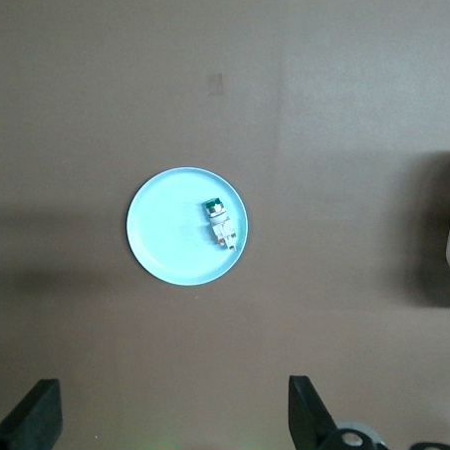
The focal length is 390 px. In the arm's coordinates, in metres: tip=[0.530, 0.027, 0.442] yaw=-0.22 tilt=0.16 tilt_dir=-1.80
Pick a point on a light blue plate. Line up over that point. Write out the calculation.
Light blue plate: pixel (174, 245)
Spot straight below the gripper: (195, 209)
Error right in the image ≈ -0.033 m
Error up in the image ≈ -0.057 m
Image right, in the arm's axes = (cos(yaw), sin(yaw)) = (cos(-0.22), sin(-0.22)) = (0.976, -0.218)
Image up, in the arm's axes = (-sin(yaw), cos(yaw)) = (0.218, 0.976)
Move = error right × image right + error up × image up = -0.033 × (0.976, -0.218) + (-0.057) × (0.218, 0.976) = (-0.045, -0.048) m
Goal = tip + move = (0.530, 0.027) + (-0.045, -0.048) = (0.485, -0.021) m
Distance to move = √((-0.045)² + (-0.048)²) = 0.066 m
Lined up to begin with (within 0.02 m)? 0.066 ≥ 0.02, so no
